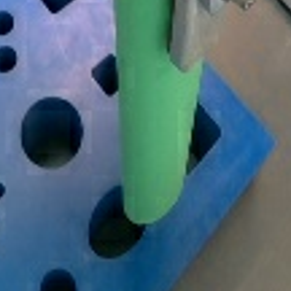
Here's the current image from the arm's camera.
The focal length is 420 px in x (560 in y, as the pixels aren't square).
Pick the nearer of point 235,30 and point 14,52.
Answer: Point 14,52.
How far back from the lens is point 49,3? (Unit: centimetres) Roughly is fine.
Answer: 35 cm.
From where the camera stands, is point 171,163 or point 205,90 closer?
Answer: Point 171,163.
